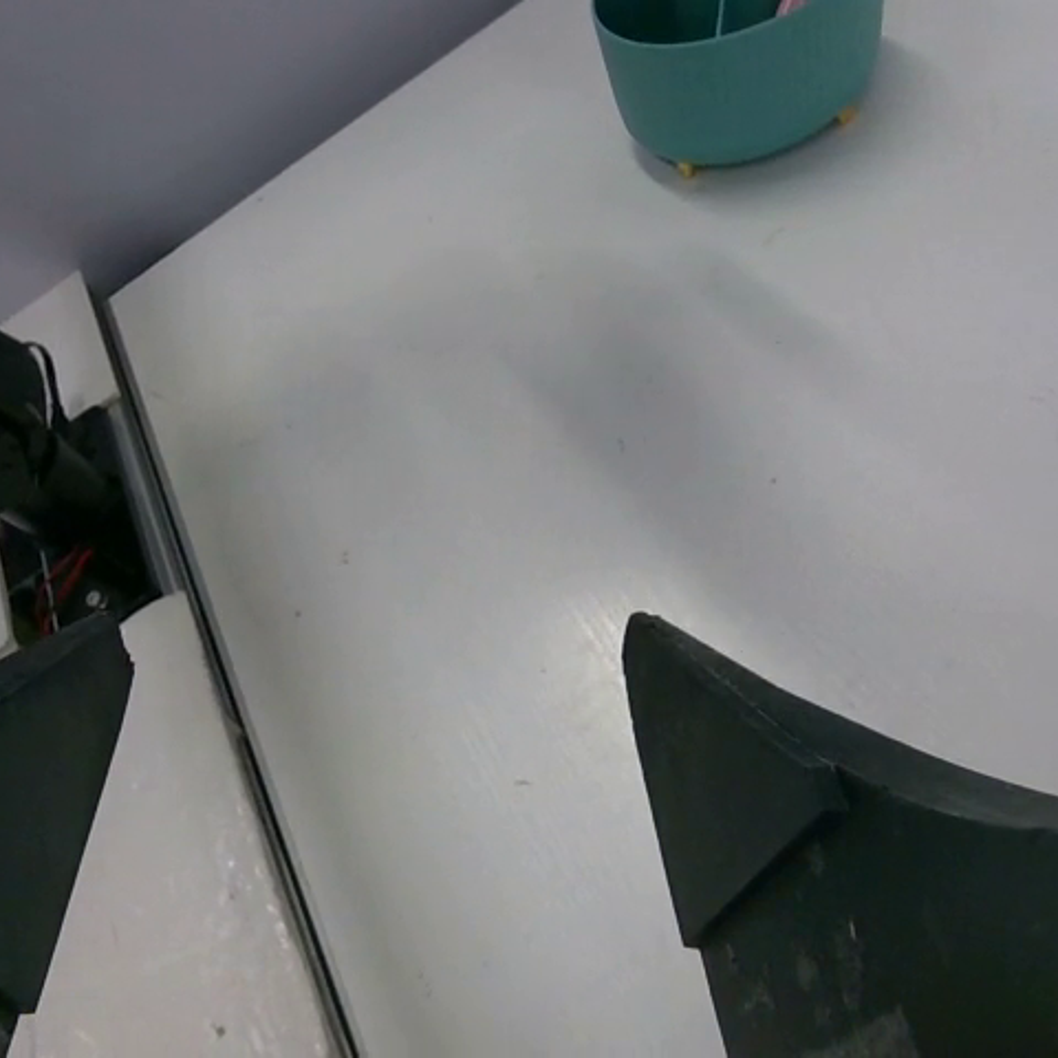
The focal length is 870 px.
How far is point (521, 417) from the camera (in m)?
0.478
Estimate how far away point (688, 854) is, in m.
0.115
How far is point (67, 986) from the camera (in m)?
0.411
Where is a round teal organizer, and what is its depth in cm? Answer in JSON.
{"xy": [724, 82], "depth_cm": 44.6}
